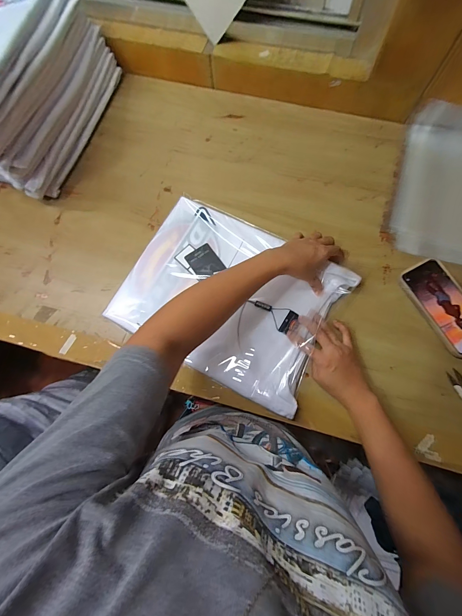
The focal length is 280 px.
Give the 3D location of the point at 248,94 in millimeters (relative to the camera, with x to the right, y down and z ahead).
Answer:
(38, -452, 573)

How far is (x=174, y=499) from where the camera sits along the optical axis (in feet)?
0.634

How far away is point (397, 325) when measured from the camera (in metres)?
0.444

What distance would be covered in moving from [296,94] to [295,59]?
0.178 feet

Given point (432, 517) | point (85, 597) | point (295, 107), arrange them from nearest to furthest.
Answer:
point (85, 597), point (432, 517), point (295, 107)

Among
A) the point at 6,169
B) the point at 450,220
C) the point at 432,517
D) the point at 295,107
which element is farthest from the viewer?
the point at 295,107

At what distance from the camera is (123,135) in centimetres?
56.9

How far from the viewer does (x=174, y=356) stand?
0.299 metres

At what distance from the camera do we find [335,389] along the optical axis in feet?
1.283

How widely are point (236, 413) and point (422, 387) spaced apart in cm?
29.3

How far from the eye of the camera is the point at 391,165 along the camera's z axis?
0.517 meters

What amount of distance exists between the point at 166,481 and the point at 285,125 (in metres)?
0.613

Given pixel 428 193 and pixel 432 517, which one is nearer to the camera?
pixel 432 517

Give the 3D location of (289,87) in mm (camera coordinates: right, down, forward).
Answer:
(118, -438, 532)

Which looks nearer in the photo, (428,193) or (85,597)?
(85,597)

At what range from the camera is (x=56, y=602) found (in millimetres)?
140

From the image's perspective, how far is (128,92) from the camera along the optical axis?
604 mm

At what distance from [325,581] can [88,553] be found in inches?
6.27

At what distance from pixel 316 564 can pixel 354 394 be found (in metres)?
0.222

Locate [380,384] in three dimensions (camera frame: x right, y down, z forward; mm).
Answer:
(238, 119, 433)

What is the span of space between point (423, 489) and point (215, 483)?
27.0cm

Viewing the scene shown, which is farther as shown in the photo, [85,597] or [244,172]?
[244,172]

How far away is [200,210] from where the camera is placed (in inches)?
19.78
